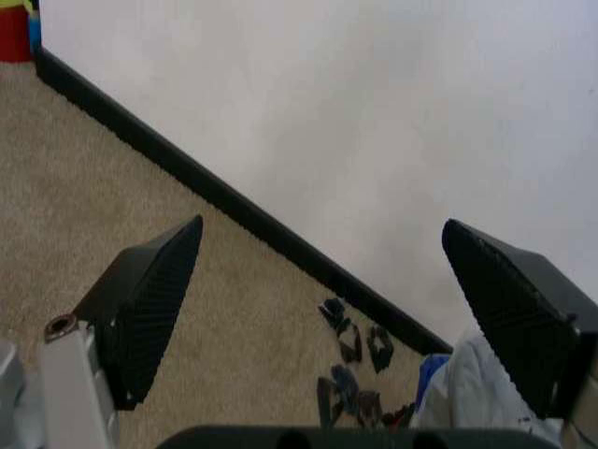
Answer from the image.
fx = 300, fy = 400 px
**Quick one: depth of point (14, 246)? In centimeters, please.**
40.0 cm

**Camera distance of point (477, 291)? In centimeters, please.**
9.9 cm

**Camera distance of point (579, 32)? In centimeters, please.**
34.2 cm

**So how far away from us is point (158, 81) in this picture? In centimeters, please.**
50.2 cm

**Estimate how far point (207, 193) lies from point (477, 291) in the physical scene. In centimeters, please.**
53.4 cm

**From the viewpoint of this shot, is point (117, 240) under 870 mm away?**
yes

